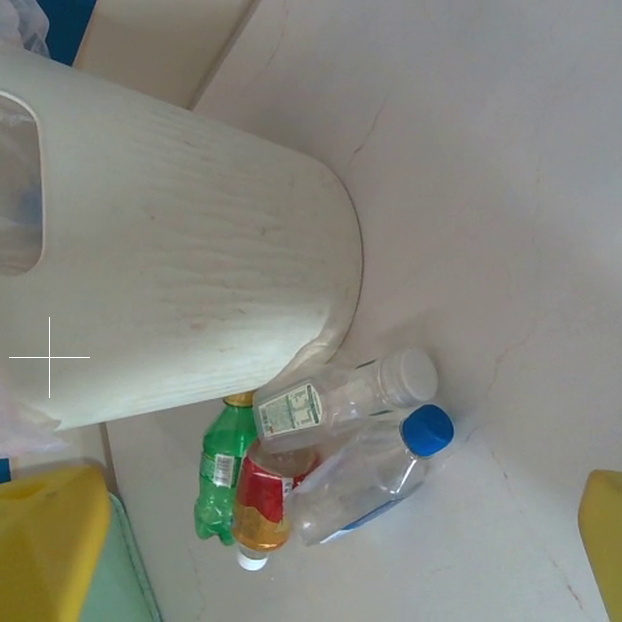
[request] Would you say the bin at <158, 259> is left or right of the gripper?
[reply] Left
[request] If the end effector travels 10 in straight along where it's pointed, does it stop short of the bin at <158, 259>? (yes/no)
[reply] No
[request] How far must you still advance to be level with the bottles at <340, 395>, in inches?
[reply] Around 9 in
